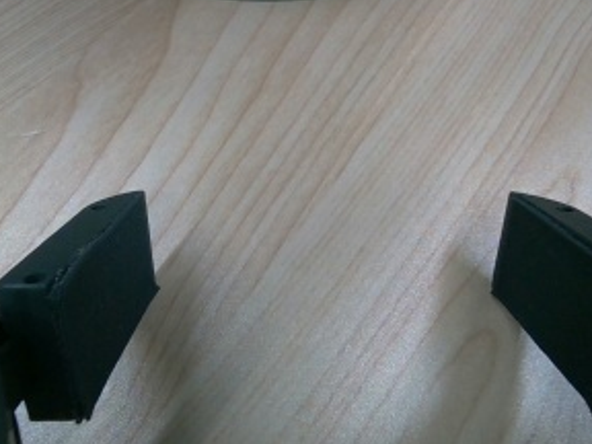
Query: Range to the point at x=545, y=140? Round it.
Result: 12 centimetres
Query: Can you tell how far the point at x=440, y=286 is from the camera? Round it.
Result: 10 centimetres
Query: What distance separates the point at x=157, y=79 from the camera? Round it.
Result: 13 centimetres
